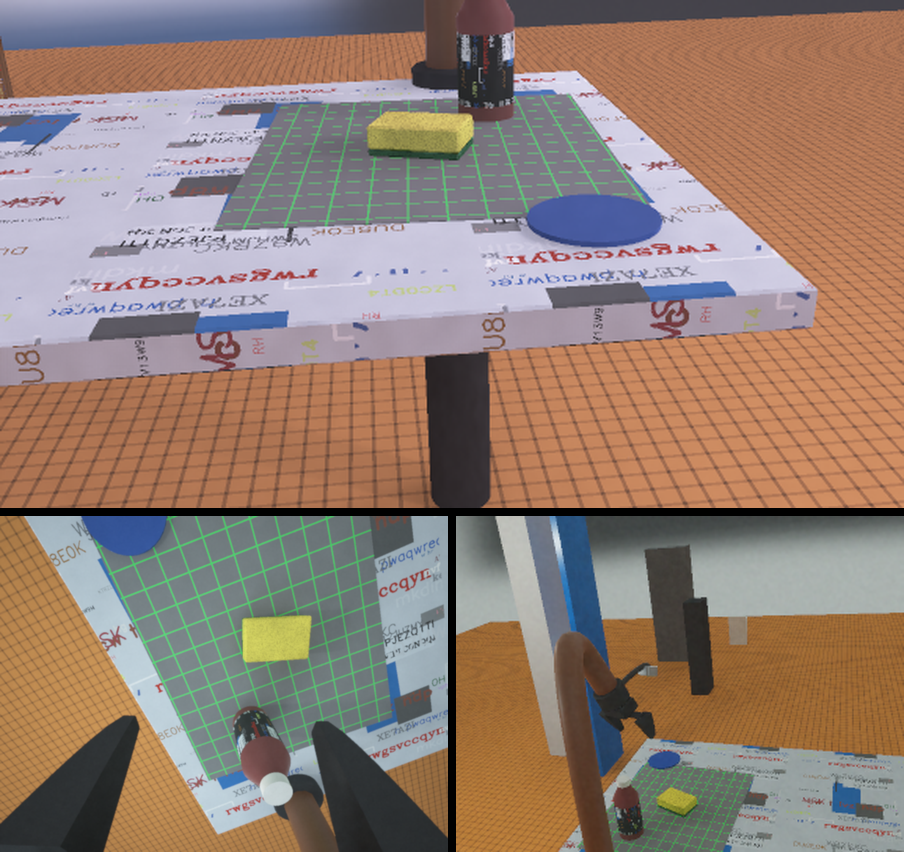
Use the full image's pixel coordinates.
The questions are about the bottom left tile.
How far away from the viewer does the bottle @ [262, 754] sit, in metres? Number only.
0.251
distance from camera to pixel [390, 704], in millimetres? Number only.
372
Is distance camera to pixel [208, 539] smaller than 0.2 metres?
no
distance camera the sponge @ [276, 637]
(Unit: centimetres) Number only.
29.4
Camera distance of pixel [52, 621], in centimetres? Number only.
86.7
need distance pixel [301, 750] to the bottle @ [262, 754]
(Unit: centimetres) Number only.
17.0
